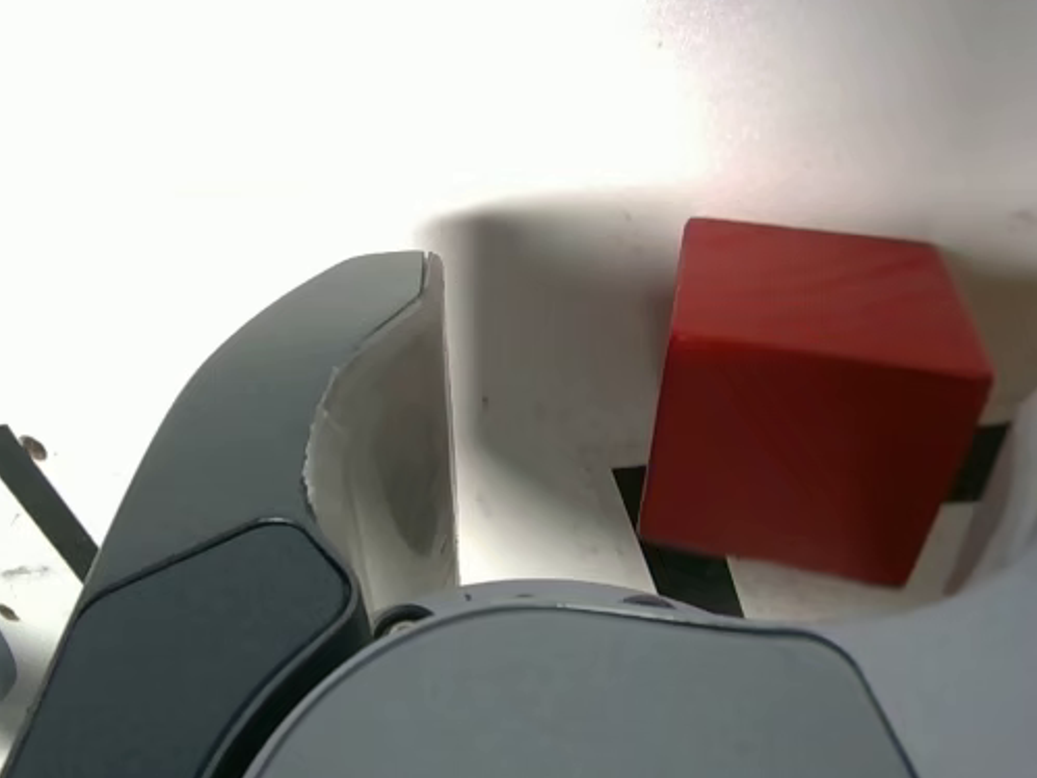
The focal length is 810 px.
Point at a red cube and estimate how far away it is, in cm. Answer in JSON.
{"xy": [813, 398], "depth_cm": 10.9}
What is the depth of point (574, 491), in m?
0.185
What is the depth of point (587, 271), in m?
0.155
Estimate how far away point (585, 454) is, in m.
0.178
